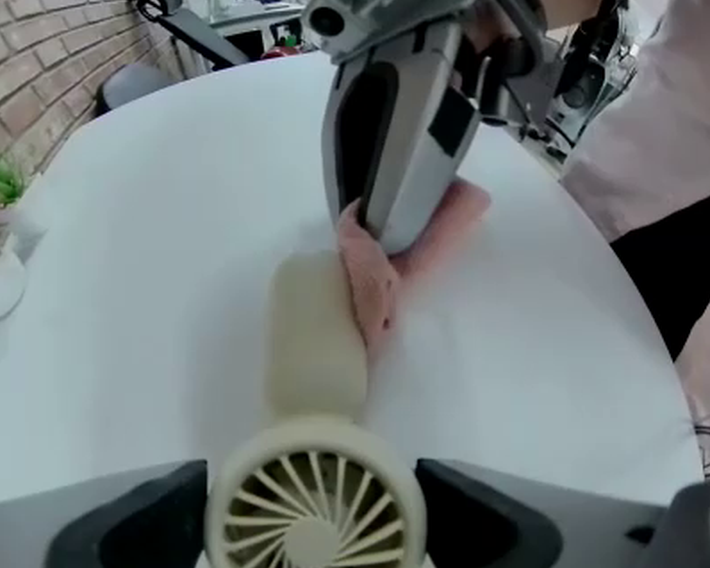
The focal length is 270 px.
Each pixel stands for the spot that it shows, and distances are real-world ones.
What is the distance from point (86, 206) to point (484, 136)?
400 mm

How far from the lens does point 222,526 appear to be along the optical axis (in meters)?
0.058

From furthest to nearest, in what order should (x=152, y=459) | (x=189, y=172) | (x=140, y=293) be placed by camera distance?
(x=189, y=172)
(x=140, y=293)
(x=152, y=459)

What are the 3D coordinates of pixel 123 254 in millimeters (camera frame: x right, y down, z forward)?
(-164, -28, 153)

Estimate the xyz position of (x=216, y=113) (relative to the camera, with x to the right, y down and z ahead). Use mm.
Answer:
(-153, -208, 273)

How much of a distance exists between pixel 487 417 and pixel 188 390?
149 millimetres

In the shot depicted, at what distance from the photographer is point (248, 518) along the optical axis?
0.201 ft

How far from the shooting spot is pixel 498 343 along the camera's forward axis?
13.7cm

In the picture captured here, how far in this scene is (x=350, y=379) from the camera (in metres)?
0.098

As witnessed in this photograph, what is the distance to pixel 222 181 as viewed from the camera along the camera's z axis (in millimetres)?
197

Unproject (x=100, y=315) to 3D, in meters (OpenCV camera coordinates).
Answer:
(-0.161, 0.013, 0.126)

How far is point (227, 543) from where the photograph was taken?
0.181ft

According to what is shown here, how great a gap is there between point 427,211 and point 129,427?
177mm

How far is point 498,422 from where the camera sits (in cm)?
11.4

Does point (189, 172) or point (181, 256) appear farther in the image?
point (189, 172)

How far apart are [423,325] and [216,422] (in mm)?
114

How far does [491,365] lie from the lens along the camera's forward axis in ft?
0.427

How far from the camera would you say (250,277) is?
0.148 meters

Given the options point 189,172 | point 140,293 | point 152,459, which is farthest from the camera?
point 189,172

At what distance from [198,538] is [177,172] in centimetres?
26.4

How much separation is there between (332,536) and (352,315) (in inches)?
3.33

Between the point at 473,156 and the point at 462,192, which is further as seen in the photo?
the point at 473,156

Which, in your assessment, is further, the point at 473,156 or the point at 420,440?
the point at 473,156
